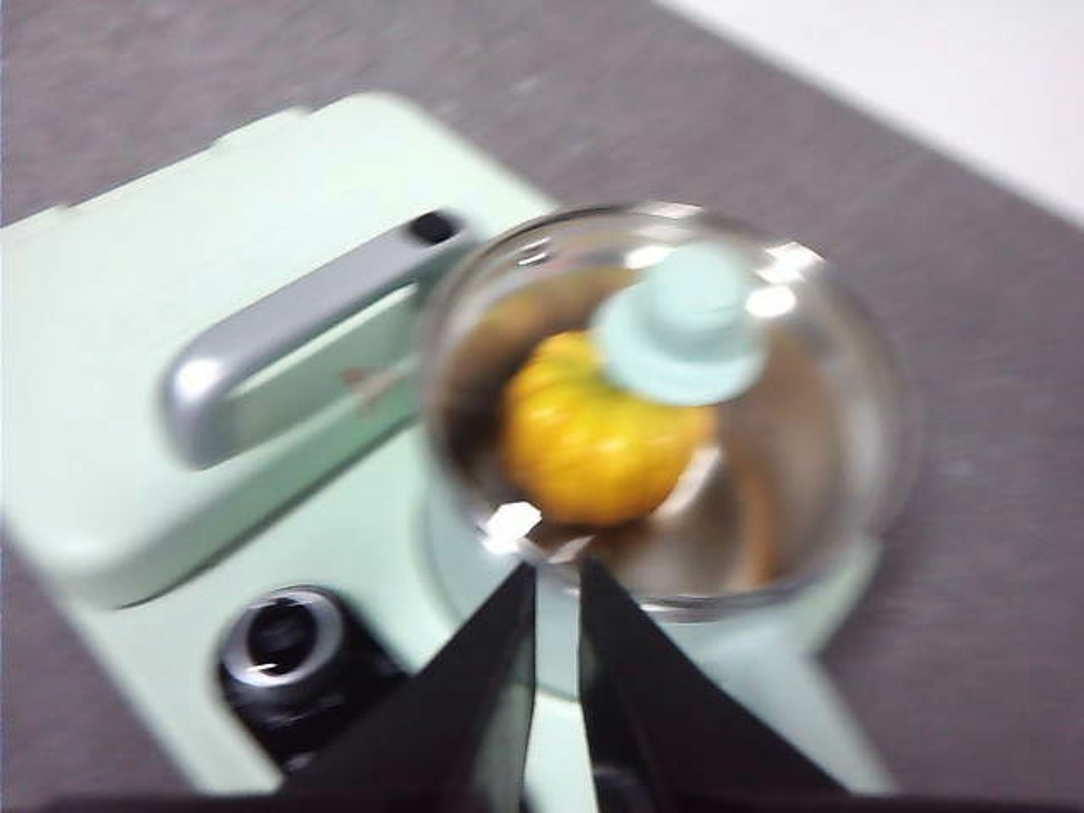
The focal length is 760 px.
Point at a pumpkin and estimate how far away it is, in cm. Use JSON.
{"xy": [597, 453], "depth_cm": 27.5}
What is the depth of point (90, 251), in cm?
32.3
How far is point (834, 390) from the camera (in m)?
0.263
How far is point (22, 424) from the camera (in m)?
0.270
